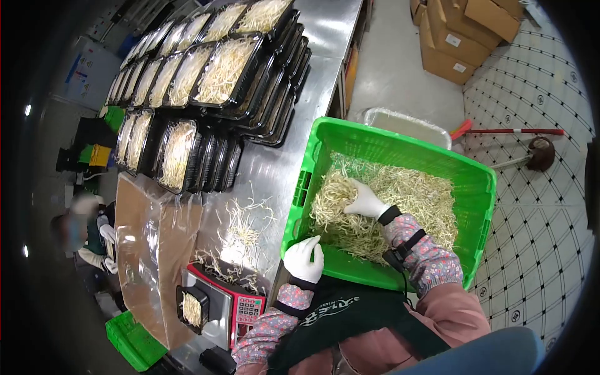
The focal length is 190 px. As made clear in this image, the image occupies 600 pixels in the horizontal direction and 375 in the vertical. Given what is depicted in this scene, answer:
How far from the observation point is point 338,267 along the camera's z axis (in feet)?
1.601

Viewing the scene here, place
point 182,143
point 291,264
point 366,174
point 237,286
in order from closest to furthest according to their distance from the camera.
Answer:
point 182,143 < point 291,264 < point 237,286 < point 366,174

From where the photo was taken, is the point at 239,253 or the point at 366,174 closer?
the point at 239,253

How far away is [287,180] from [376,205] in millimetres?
271

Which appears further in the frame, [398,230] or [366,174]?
[366,174]

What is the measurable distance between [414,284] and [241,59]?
58.9 cm

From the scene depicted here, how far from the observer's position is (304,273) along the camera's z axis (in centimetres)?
43.1

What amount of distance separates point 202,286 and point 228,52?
0.669 meters

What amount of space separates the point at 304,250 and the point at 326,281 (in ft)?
0.935

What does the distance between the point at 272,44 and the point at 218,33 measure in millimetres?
167

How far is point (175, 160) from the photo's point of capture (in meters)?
0.383

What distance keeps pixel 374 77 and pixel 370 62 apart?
0.632 feet

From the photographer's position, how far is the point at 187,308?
17.29 inches

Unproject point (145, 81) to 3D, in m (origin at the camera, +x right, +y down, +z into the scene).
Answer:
(-0.521, -0.334, 0.382)

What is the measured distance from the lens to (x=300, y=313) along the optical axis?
1.283 ft

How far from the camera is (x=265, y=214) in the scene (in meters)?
0.582

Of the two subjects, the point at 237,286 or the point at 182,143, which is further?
the point at 237,286

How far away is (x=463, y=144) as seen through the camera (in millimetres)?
1230

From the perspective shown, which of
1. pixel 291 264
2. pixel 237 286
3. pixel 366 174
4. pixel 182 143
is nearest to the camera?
pixel 182 143

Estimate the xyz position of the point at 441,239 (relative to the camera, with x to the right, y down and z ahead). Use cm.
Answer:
(45.7, 18.3, 52.0)

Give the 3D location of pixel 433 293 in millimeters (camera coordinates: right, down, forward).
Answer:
(218, 187, 239)

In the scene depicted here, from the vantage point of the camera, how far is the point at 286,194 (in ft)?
1.908

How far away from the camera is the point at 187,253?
1.896 feet
